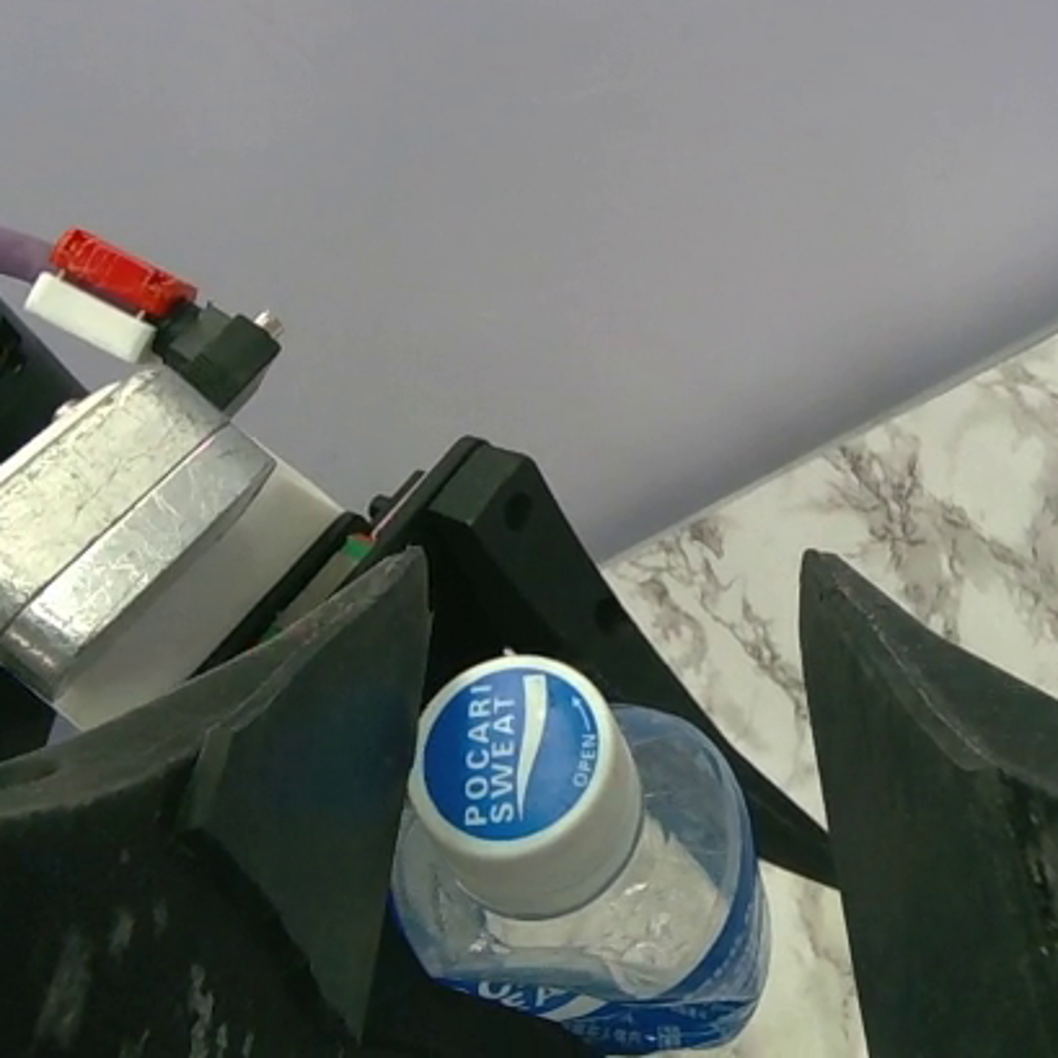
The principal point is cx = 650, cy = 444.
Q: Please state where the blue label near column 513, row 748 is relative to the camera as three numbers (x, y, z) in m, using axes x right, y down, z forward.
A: (-0.019, 0.043, 0.142)
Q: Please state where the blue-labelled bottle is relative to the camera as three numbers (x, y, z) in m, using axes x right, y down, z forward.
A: (-0.010, 0.059, 0.141)
